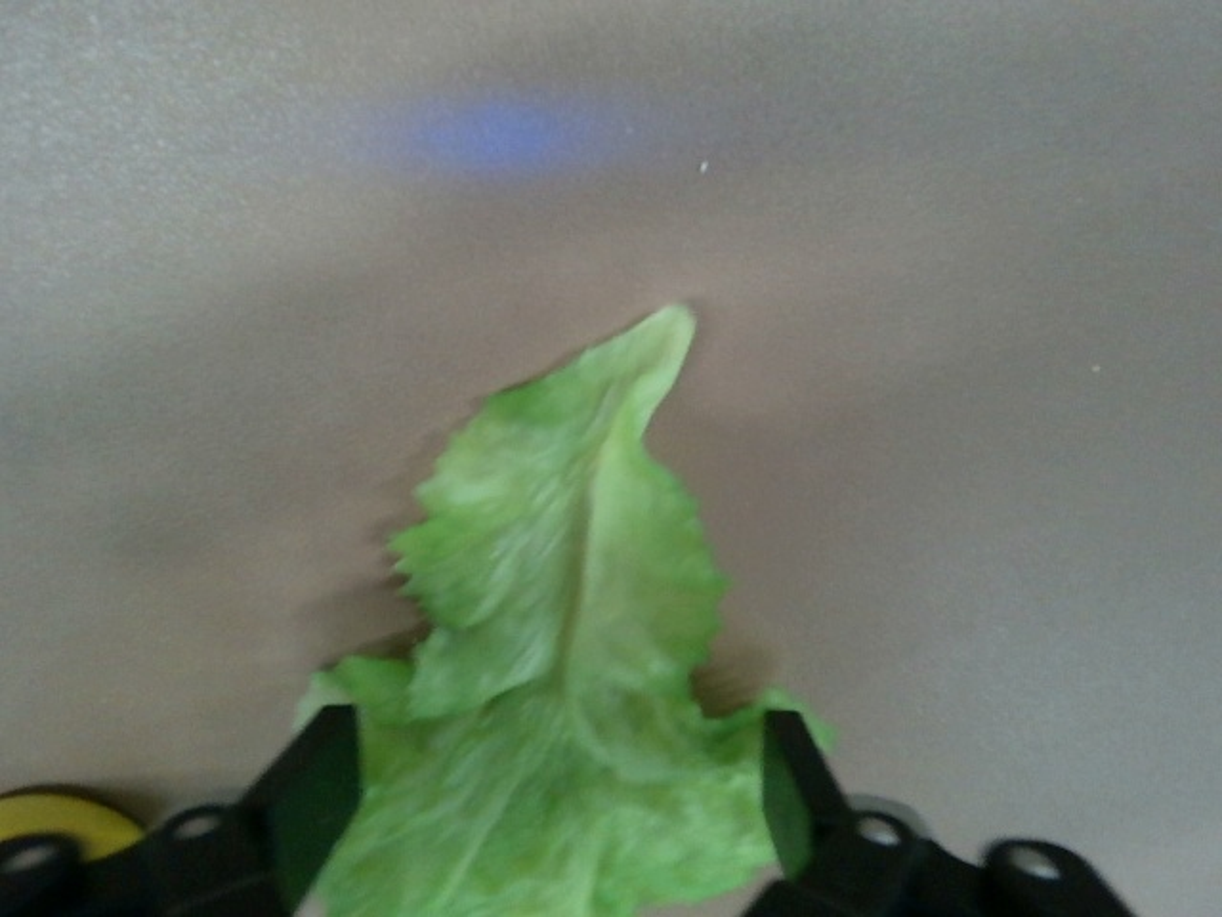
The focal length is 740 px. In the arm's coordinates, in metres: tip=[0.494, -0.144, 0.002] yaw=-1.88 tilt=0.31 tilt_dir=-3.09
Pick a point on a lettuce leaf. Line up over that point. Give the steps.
Lettuce leaf: at (554, 778)
Where the gripper would land: (567, 730)
Error right in the picture: about -0.003 m
Error up in the picture: about 0.000 m
Picture right, in the arm's axes = (cos(yaw), sin(yaw)) = (cos(-1.88), sin(-1.88)) = (-0.304, -0.953)
Picture up, in the arm's axes = (-sin(yaw), cos(yaw)) = (0.953, -0.304)
Move = error right * picture right + error up * picture up = -0.003 * (-0.304, -0.953) + 0.000 * (0.953, -0.304) = (0.001, 0.003) m
New position = tip + move = (0.494, -0.144) + (0.001, 0.003) = (0.495, -0.141) m
Length of the move = sqrt(0.001^2 + 0.003^2) = 0.003 m
Already lined up (within 0.02 m)? 0.003 < 0.02, so yes
